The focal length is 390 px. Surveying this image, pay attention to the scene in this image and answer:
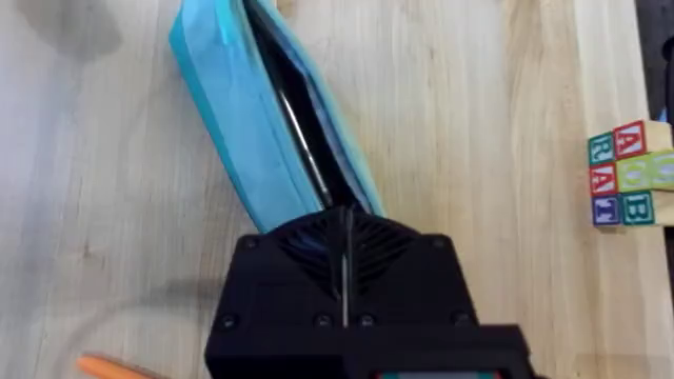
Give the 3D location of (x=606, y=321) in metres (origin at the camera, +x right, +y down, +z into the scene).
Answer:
(0.250, 0.131, 0.364)

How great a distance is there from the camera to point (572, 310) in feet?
1.170

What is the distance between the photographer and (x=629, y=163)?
1.145 feet

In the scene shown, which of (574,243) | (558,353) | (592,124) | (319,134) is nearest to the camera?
(319,134)

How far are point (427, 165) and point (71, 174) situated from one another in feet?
0.902

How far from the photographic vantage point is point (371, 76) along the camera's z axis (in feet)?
1.127

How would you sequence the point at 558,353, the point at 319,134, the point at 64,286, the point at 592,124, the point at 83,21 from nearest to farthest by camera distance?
1. the point at 319,134
2. the point at 64,286
3. the point at 83,21
4. the point at 558,353
5. the point at 592,124

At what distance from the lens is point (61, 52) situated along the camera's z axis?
0.922 ft

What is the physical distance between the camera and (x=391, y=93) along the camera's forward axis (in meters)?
0.346

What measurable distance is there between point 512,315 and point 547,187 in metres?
0.126

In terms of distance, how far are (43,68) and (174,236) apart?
152mm

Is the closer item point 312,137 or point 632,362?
point 312,137

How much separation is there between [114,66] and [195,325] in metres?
0.201

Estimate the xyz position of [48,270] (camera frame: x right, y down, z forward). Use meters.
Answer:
(-0.195, 0.058, 0.256)

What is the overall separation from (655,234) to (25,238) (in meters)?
0.553

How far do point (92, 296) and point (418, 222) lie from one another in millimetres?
249

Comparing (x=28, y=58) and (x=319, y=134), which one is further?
(x=28, y=58)

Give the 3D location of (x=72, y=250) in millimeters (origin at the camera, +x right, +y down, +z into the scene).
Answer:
(-183, 45, 262)

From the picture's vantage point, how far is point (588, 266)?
1.211 feet

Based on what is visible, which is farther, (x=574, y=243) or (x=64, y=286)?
(x=574, y=243)

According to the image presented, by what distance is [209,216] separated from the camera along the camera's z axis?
0.288m

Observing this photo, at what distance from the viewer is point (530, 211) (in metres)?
0.363

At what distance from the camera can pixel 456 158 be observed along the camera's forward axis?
0.351 metres
